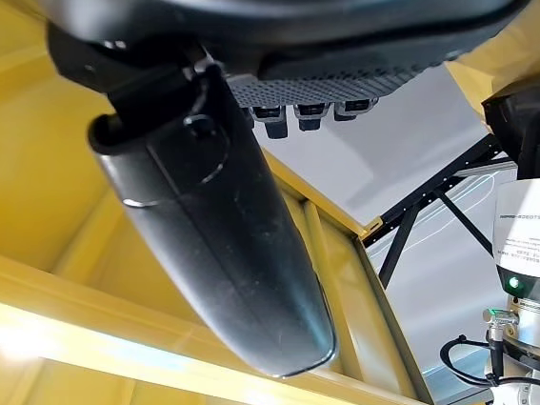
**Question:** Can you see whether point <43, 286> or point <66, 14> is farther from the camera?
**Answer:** It would be point <43, 286>.

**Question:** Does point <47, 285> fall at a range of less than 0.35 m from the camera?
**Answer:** Yes.

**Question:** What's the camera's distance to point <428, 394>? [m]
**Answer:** I'd say 0.389 m.

